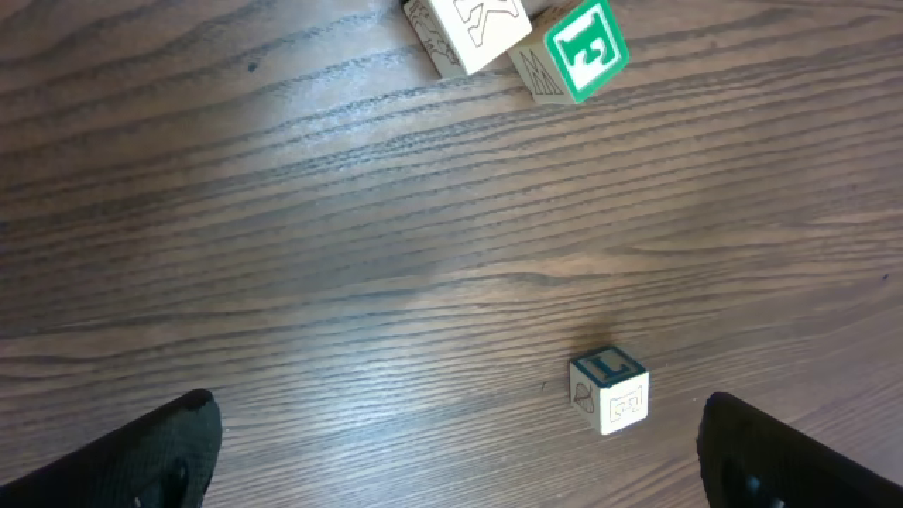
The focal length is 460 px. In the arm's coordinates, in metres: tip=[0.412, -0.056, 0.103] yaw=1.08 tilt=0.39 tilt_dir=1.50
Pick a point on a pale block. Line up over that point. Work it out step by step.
Pale block: at (572, 55)
Spot straight below the gripper: (358, 261)
Offset right in the picture ≈ 0.077 m
Offset up in the picture ≈ 0.081 m
Picture right, in the arm's axes = (cos(yaw), sin(yaw)) = (cos(1.08), sin(1.08)) = (0.471, 0.882)
Picture up, in the arm's axes = (-sin(yaw), cos(yaw)) = (-0.882, 0.471)
Move = offset right × picture right + offset up × picture up = 0.077 × (0.471, 0.882) + 0.081 × (-0.882, 0.471) = (-0.035, 0.106) m
New position = tip + move = (0.412, -0.056) + (-0.035, 0.106) = (0.377, 0.050) m
Length of the move = √((-0.035)² + 0.106²) = 0.112 m
Lined up already (within 0.02 m)? 0.112 ≥ 0.02, so no
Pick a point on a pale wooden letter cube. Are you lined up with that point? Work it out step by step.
Pale wooden letter cube: at (610, 380)
Spot straight below the gripper: (358, 261)
Offset right in the picture ≈ 0.121 m
Offset up in the picture ≈ -0.069 m
Picture right, in the arm's axes = (cos(yaw), sin(yaw)) = (cos(1.08), sin(1.08)) = (0.471, 0.882)
Picture up, in the arm's axes = (-sin(yaw), cos(yaw)) = (-0.882, 0.471)
Move = offset right × picture right + offset up × picture up = 0.121 × (0.471, 0.882) + (-0.069) × (-0.882, 0.471) = (0.118, 0.074) m
New position = tip + move = (0.412, -0.056) + (0.118, 0.074) = (0.530, 0.018) m
Length of the move = √(0.118² + 0.074²) = 0.139 m
Lined up (within 0.02 m)? 0.139 ≥ 0.02, so no
